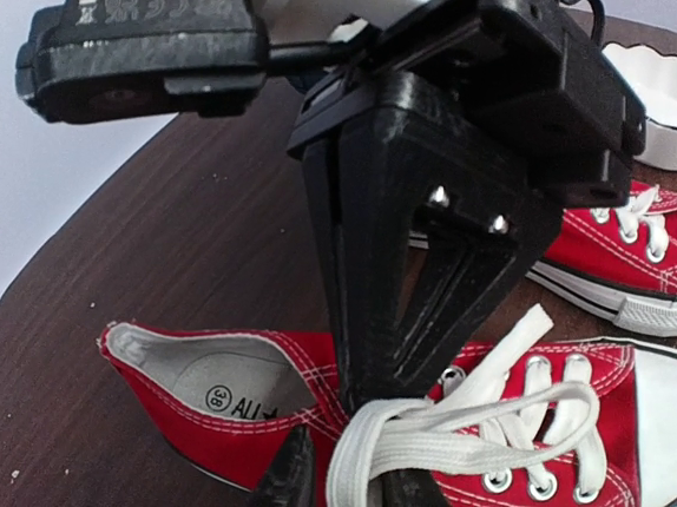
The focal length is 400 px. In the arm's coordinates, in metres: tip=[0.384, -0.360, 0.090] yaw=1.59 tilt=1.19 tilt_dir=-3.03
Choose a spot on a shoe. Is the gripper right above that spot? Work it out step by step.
Shoe: pixel (630, 264)
Going straight down, the gripper lands at: (386, 480)
Offset right in the image ≈ 0.118 m
Offset up in the image ≈ 0.065 m
Image right, in the arm's axes = (cos(yaw), sin(yaw)) = (cos(1.59), sin(1.59)) = (-0.019, 1.000)
Image up, in the arm's axes = (-sin(yaw), cos(yaw)) = (-1.000, -0.019)
Move = offset right · image right + offset up · image up = 0.118 · (-0.019, 1.000) + 0.065 · (-1.000, -0.019) = (-0.067, 0.117) m
Target = tip + move = (0.384, -0.360) + (-0.067, 0.117) = (0.317, -0.243) m
Distance to move = √((-0.067)² + 0.117²) = 0.135 m
Lined up (within 0.02 m)? 0.135 ≥ 0.02, so no
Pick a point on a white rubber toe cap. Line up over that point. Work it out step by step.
White rubber toe cap: pixel (671, 377)
Going straight down, the gripper lands at: (386, 480)
Offset right in the image ≈ 0.114 m
Offset up in the image ≈ 0.010 m
Image right, in the arm's axes = (cos(yaw), sin(yaw)) = (cos(1.59), sin(1.59)) = (-0.019, 1.000)
Image up, in the arm's axes = (-sin(yaw), cos(yaw)) = (-1.000, -0.019)
Move = offset right · image right + offset up · image up = 0.114 · (-0.019, 1.000) + 0.010 · (-1.000, -0.019) = (-0.012, 0.114) m
Target = tip + move = (0.384, -0.360) + (-0.012, 0.114) = (0.372, -0.246) m
Distance to move = √((-0.012)² + 0.114²) = 0.115 m
Lined up before moving (within 0.02 m)? 0.115 ≥ 0.02, so no
